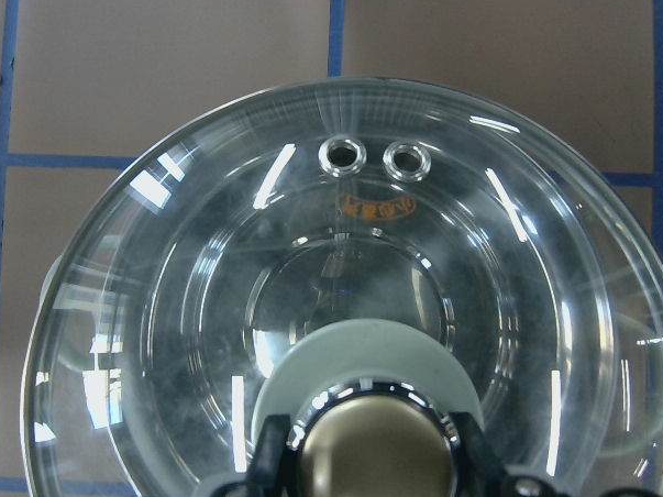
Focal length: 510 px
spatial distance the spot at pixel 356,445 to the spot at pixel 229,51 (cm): 32.5
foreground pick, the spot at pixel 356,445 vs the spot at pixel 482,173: spot at pixel 356,445
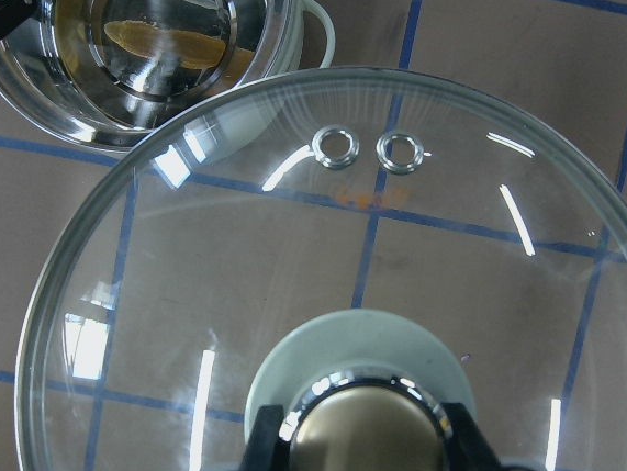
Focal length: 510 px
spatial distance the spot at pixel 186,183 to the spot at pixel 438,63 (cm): 35.5
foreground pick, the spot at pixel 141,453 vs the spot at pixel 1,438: spot at pixel 141,453
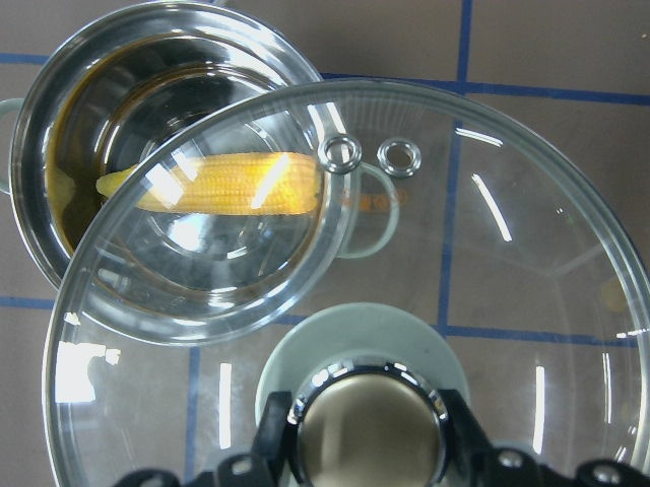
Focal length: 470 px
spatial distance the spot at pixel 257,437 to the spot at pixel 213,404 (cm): 10.1
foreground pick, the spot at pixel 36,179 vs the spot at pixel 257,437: spot at pixel 257,437
